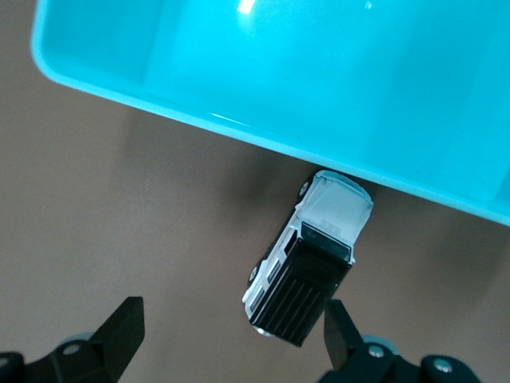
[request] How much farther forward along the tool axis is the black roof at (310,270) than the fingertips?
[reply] Roughly 0.04 metres ahead of the tips.
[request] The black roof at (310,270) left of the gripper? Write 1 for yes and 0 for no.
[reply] 0
